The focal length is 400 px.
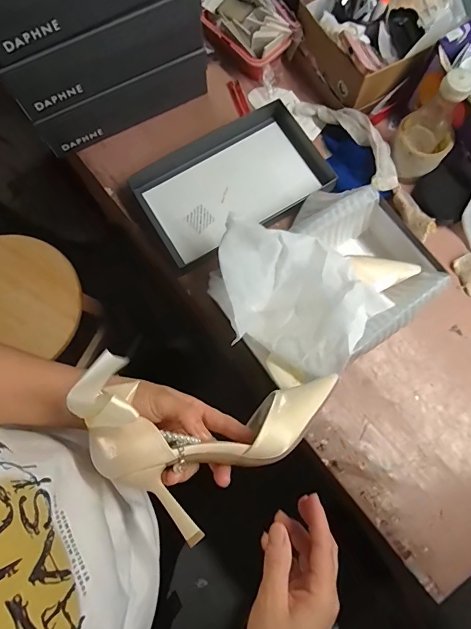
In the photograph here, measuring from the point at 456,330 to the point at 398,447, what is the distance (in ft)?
0.690

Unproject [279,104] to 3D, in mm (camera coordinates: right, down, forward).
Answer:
(79, -368, 688)

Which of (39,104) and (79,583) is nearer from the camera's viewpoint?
(79,583)

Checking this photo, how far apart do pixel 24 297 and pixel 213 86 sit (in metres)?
0.545

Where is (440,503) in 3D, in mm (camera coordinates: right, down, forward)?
(300, 274, 574)

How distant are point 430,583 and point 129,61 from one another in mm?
873

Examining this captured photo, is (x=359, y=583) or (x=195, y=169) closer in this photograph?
(x=195, y=169)

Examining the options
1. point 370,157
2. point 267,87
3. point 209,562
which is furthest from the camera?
point 209,562

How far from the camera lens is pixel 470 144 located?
24.23 inches

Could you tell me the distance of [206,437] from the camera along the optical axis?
0.358 m

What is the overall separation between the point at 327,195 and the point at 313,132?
0.167m

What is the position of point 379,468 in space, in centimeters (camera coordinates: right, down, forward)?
(21.3, 22.5, 58.0)

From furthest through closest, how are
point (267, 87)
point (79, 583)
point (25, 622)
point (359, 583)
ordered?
point (359, 583) > point (267, 87) > point (79, 583) > point (25, 622)

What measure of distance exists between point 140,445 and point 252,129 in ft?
1.885

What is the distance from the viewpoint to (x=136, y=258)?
1022 millimetres

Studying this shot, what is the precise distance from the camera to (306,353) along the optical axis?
0.509 metres

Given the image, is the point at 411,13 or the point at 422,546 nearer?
the point at 422,546

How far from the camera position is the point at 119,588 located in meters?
0.340

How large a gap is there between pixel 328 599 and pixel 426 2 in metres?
0.910

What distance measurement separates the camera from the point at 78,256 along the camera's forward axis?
1.388 meters

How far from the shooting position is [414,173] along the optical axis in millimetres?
636

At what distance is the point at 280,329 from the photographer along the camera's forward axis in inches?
21.69

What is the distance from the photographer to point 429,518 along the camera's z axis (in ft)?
1.868
